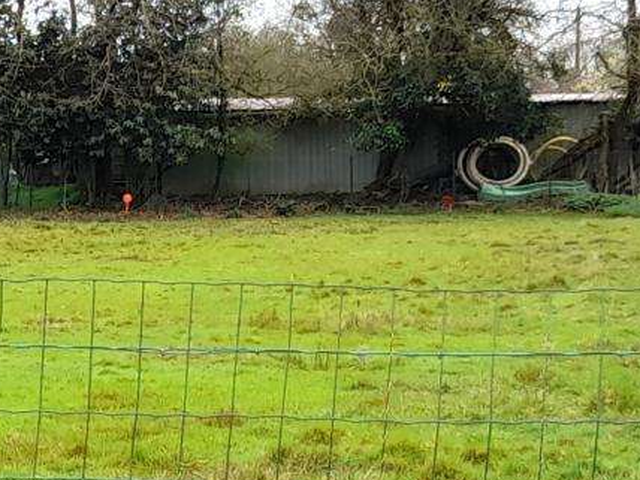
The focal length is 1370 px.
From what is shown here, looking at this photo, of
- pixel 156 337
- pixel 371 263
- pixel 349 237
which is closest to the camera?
pixel 156 337

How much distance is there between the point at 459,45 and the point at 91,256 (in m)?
13.9

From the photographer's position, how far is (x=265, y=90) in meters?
31.6

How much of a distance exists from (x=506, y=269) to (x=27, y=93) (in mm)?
16104

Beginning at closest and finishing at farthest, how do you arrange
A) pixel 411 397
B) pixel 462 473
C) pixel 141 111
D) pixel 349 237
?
1. pixel 462 473
2. pixel 411 397
3. pixel 349 237
4. pixel 141 111

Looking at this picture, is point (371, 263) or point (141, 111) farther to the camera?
point (141, 111)

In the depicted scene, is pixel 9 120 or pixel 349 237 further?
pixel 9 120

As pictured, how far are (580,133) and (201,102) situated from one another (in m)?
9.17

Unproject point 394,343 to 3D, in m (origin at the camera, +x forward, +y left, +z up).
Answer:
(9.73, -0.52, -0.73)

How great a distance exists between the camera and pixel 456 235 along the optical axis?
2226cm

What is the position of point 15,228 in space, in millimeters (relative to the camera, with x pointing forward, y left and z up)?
(24262, 5464, 225)

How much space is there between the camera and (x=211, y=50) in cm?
3002

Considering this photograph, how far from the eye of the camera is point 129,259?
59.5ft

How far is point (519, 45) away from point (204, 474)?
82.6 ft

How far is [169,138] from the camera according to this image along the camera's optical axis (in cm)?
2992

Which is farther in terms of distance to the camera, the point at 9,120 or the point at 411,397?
the point at 9,120

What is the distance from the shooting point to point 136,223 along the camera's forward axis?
26.1 meters

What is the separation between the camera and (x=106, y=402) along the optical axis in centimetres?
856

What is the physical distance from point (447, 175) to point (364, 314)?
20540 mm

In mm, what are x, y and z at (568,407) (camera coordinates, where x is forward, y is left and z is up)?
(8413, -1505, -1021)

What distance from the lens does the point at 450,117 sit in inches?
1247

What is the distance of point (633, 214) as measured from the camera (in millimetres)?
27334

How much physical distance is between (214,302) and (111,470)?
20.4 ft
